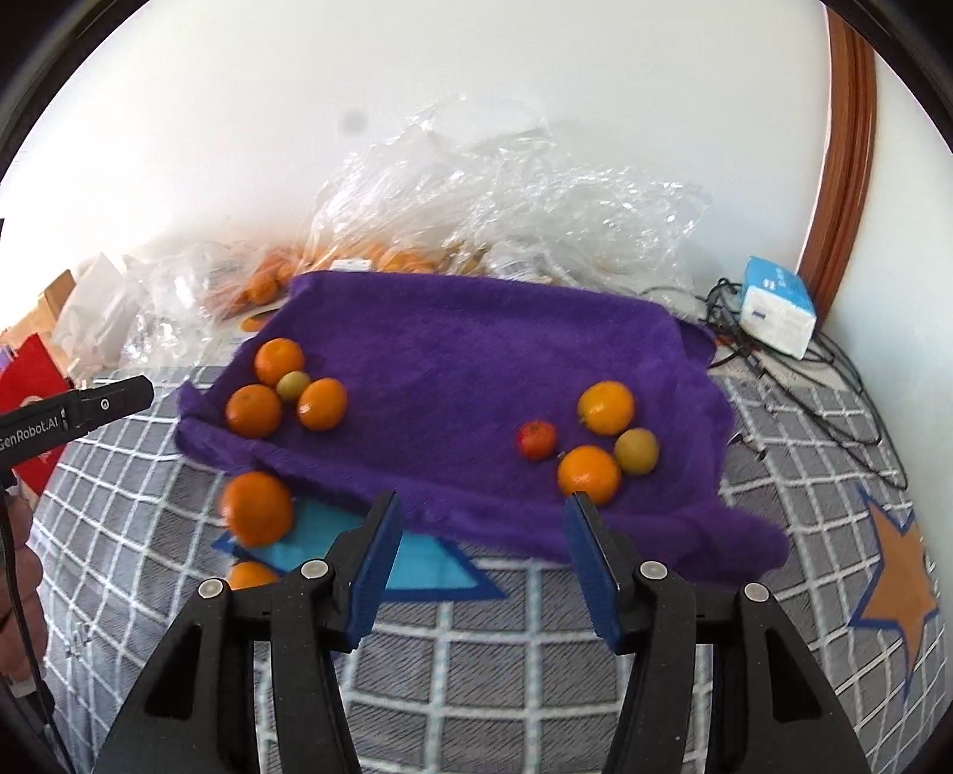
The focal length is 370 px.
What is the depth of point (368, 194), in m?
0.34
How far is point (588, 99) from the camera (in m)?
0.29
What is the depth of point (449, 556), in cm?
17.9
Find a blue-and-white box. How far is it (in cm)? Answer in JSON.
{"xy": [779, 315], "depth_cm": 28.4}
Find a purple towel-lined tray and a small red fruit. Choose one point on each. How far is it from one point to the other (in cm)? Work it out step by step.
Purple towel-lined tray: pixel (445, 364), depth ≈ 27.5 cm
Small red fruit: pixel (537, 436), depth ≈ 20.7 cm
Offset in the image plane ≈ 7.7 cm
Depth offset = 27.5 - 20.7 = 6.8 cm
Straight-line distance = sqrt(offset in the image plane^2 + depth offset^2) = sqrt(7.7^2 + 6.8^2) = 10.3 cm
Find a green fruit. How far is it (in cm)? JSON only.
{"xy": [637, 447], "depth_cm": 19.4}
